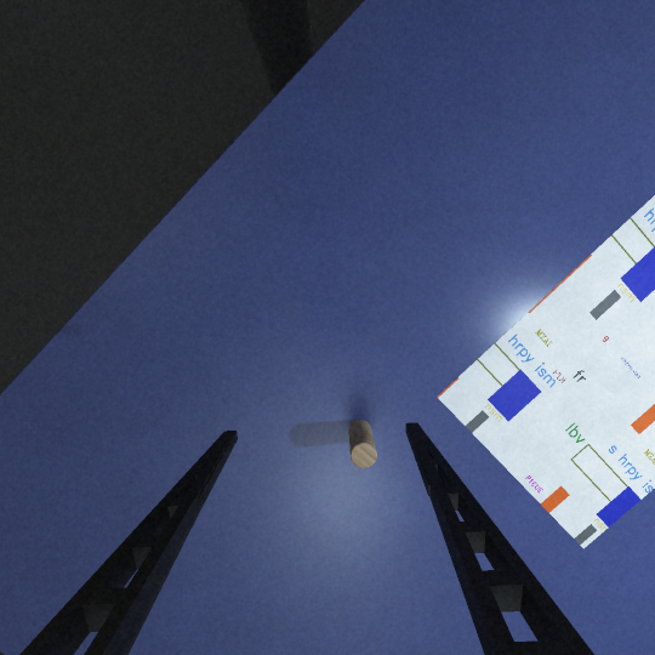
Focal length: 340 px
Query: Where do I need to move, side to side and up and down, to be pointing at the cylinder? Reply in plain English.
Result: For the TCP to aim directly at the cylinder, the required in-plane correction is 24 millimeters to the right and 76 millimeters down.
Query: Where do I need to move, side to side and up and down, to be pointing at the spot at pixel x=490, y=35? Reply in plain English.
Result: For the TCP to aim directly at the spot at pixel x=490, y=35, the required in-plane correction is 131 millimeters to the right and 238 millimeters up.
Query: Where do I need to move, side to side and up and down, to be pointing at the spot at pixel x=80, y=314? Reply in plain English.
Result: For the TCP to aim directly at the spot at pixel x=80, y=314, the required in-plane correction is 216 millimeters to the left and 14 millimeters up.
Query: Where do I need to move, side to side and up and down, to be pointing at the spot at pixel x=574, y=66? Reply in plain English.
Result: For the TCP to aim directly at the spot at pixel x=574, y=66, the required in-plane correction is 201 millimeters to the right and 215 millimeters up.
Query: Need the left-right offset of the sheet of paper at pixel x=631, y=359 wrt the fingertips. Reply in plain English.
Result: The lateral move that lines the hand up with the sheet of paper is 271 millimeters to the right.
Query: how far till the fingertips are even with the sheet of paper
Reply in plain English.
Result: Depth-wise, along the approach, the sheet of paper lies in front of the fingers by 164 millimeters.
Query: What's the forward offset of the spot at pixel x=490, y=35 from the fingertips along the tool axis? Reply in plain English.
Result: Along the gripper's pointing direction, the spot at pixel x=490, y=35 lies ahead of the fingertips by 199 millimeters.
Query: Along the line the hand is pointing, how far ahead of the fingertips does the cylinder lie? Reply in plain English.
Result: Looking down the gripper's axis, the fingertips are behind the cylinder by 109 millimeters.
